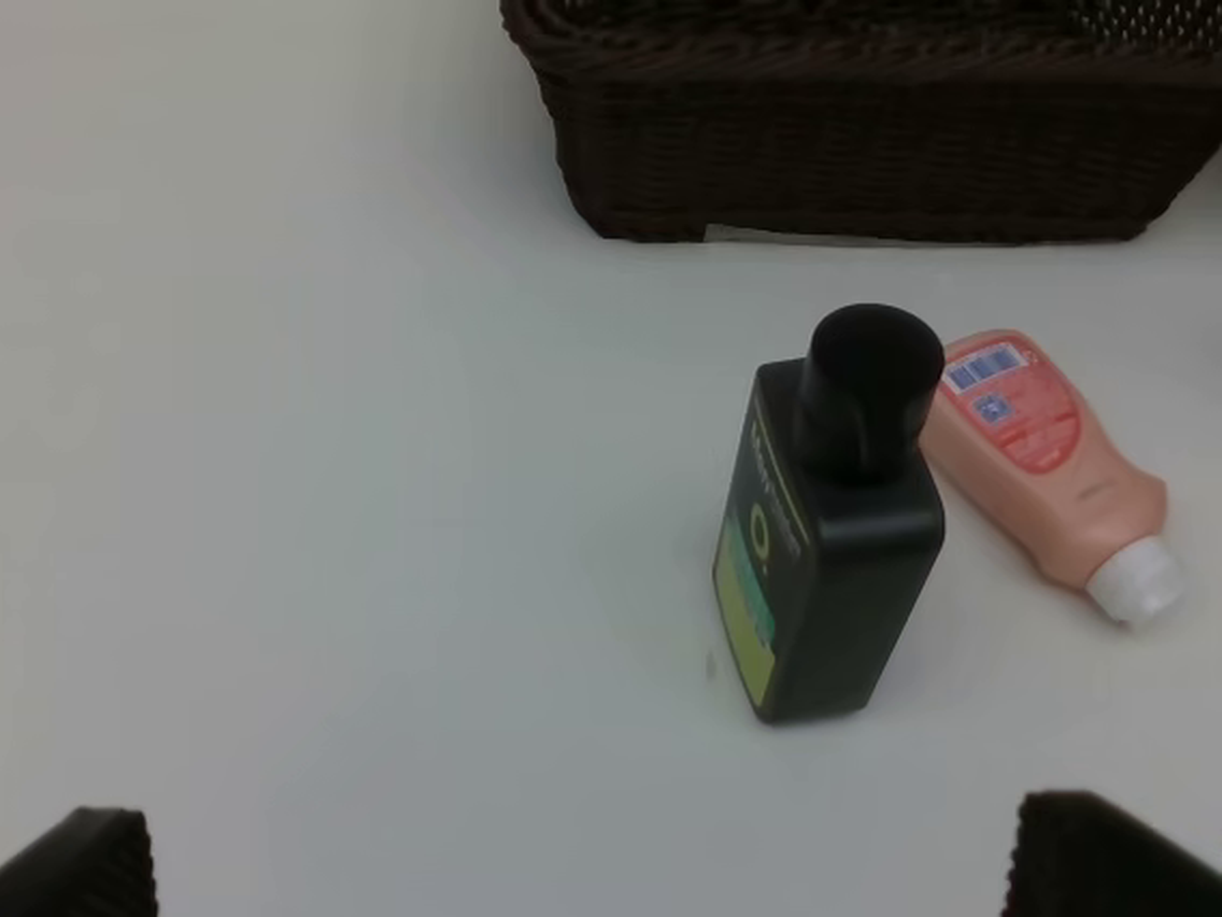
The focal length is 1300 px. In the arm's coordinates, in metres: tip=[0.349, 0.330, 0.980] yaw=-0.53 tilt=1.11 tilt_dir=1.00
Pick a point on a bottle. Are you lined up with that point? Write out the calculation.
Bottle: pixel (825, 541)
Where the gripper would land, going straight down: below the picture
Offset right in the picture ≈ 0.079 m
Offset up in the picture ≈ 0.152 m
Picture right, in the arm's axes = (cos(yaw), sin(yaw)) = (cos(-0.53), sin(-0.53)) = (0.863, -0.506)
Picture up, in the arm's axes = (-sin(yaw), cos(yaw)) = (0.506, 0.863)
Move = offset right * picture right + offset up * picture up = 0.079 * (0.863, -0.506) + 0.152 * (0.506, 0.863) = (0.145, 0.091) m
Goal = tip + move = (0.349, 0.330) + (0.145, 0.091) = (0.494, 0.421) m
Length of the move = sqrt(0.145^2 + 0.091^2) = 0.171 m
Lined up (within 0.02 m)? 0.171 >= 0.02, so no
